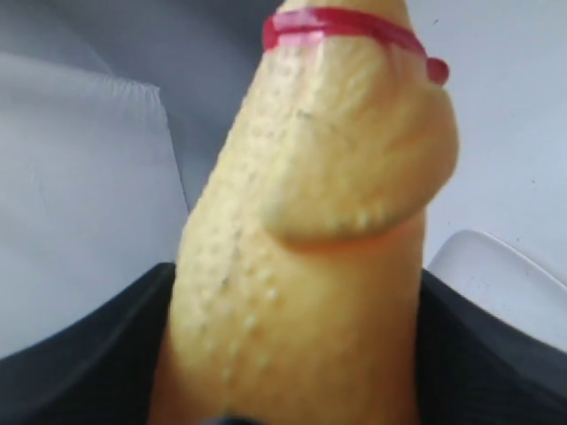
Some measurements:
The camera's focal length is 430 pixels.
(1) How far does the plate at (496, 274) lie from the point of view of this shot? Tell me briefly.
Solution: About 35.2 centimeters.
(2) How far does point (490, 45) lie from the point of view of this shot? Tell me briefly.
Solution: About 39.9 centimeters.
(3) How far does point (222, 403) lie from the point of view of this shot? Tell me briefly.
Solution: About 8.2 centimeters.
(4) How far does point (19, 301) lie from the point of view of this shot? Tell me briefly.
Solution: About 66.3 centimeters.
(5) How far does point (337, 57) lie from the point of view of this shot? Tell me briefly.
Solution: About 8.5 centimeters.
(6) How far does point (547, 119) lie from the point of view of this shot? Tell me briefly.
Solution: About 33.9 centimeters.
